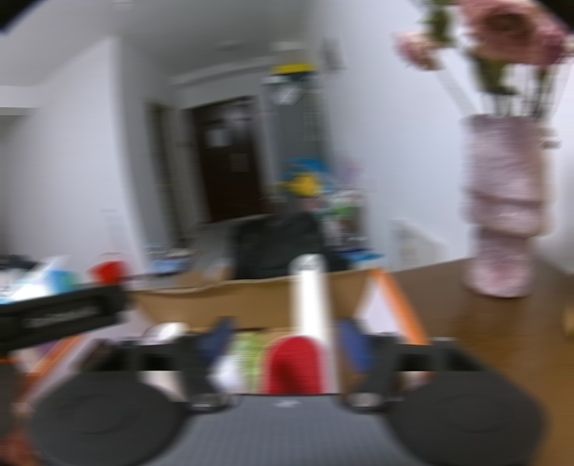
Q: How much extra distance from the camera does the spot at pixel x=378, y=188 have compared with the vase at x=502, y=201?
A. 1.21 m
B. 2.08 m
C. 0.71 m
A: A
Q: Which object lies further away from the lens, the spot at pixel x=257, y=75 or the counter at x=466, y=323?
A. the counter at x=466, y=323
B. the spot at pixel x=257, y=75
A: B
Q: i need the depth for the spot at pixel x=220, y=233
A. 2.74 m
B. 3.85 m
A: B
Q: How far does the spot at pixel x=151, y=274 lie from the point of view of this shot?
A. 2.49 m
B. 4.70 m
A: A
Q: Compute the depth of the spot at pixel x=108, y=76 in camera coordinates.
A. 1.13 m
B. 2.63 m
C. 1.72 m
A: C
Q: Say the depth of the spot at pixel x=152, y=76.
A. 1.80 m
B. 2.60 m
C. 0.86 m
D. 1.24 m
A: B
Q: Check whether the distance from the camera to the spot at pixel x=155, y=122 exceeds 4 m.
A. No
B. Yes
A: A
